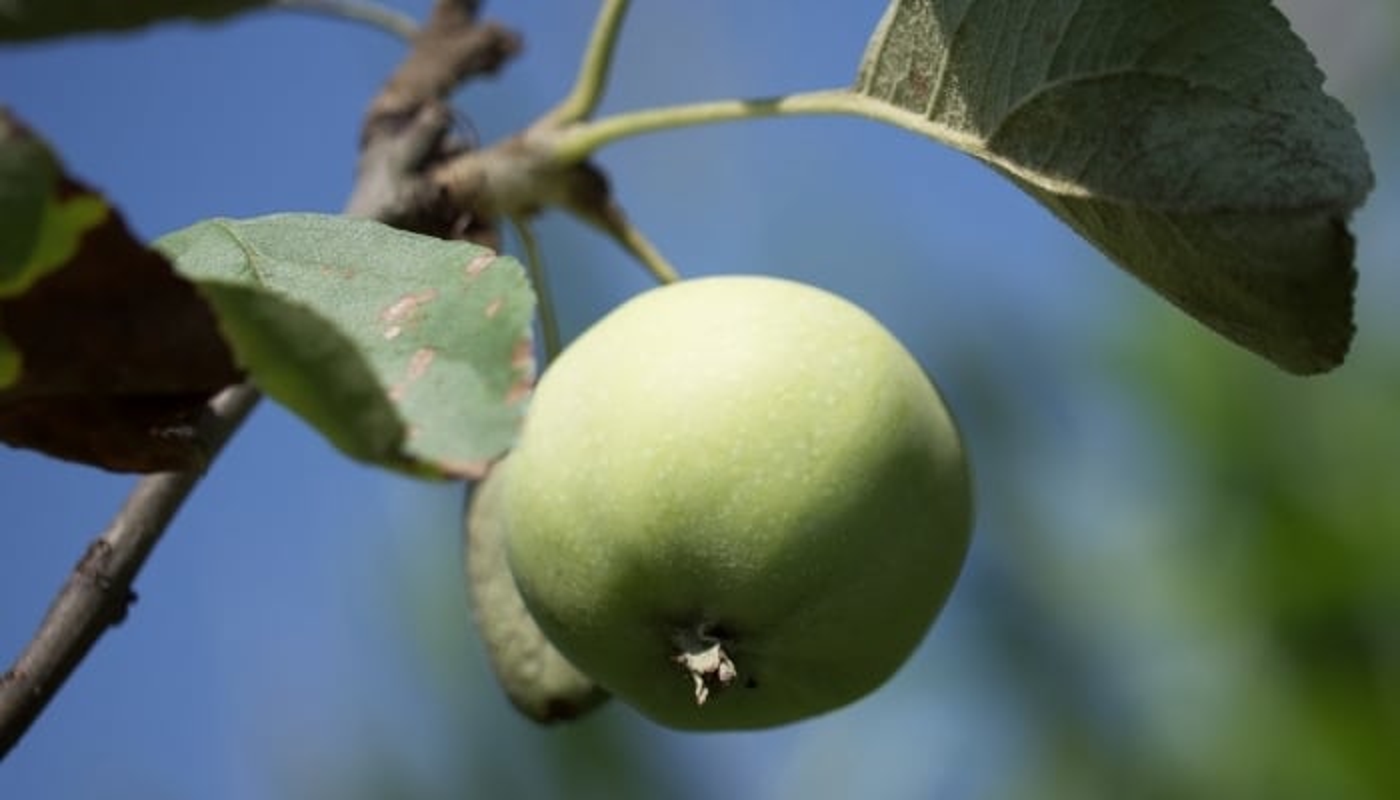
Input: Set the gripper width for the green apple at column 735, row 505: how wide is it? Give it in centimetres.
Output: 5.9
